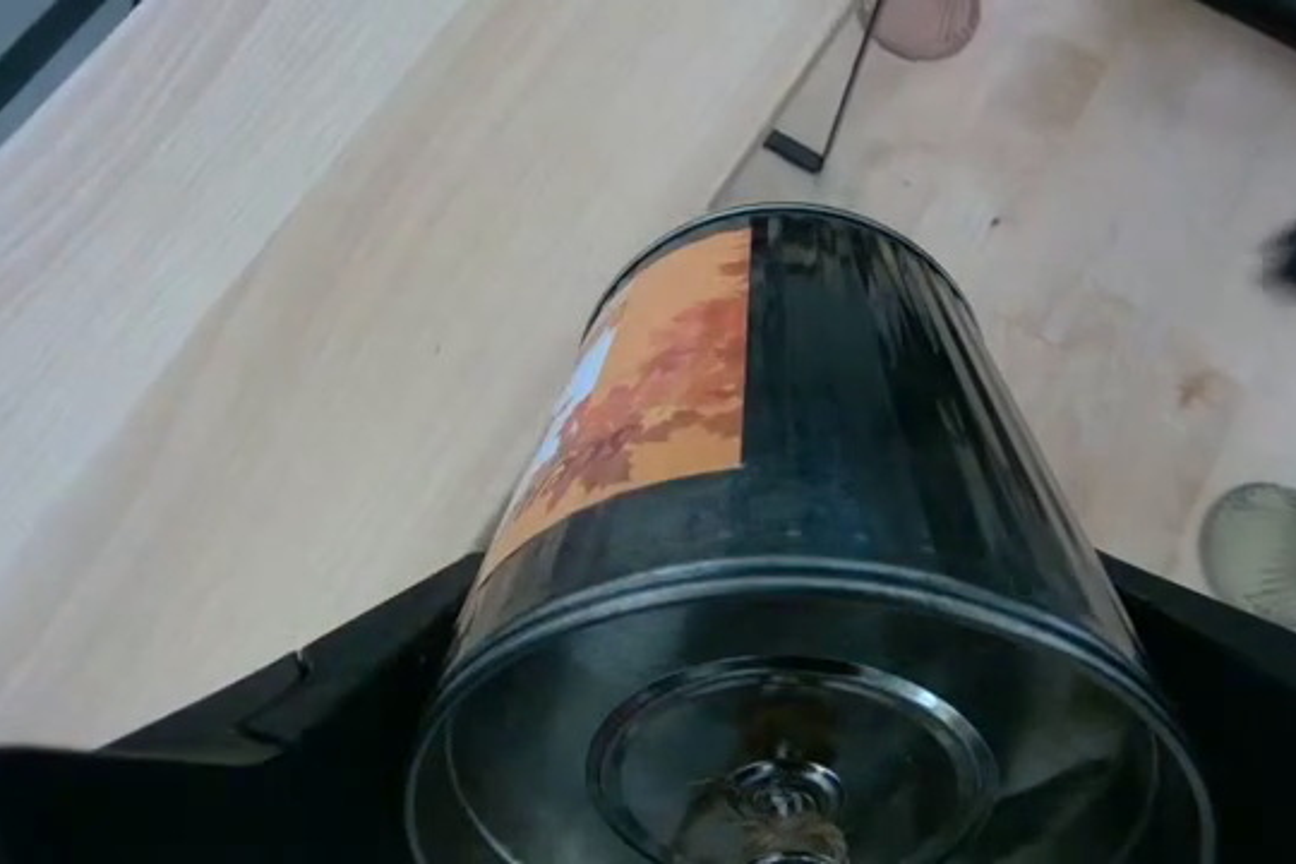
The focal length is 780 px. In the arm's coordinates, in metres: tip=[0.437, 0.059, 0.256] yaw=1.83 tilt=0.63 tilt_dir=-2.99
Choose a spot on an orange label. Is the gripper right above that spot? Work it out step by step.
Orange label: pixel (666, 380)
Where the gripper would land: (764, 576)
Gap right in the picture ≈ -0.015 m
Gap up in the picture ≈ 0.018 m
Picture right, in the arm's axes = (cos(yaw), sin(yaw)) = (cos(1.83), sin(1.83)) = (-0.256, 0.967)
Picture up, in the arm's axes = (-sin(yaw), cos(yaw)) = (-0.967, -0.256)
Move = gap right × picture right + gap up × picture up = -0.015 × (-0.256, 0.967) + 0.018 × (-0.967, -0.256) = (-0.014, -0.019) m
Goal = tip + move = (0.437, 0.059) + (-0.014, -0.019) = (0.423, 0.040) m
Length of the move = √((-0.014)² + (-0.019)²) = 0.024 m
Lined up (within 0.02 m)? 0.024 ≥ 0.02, so no
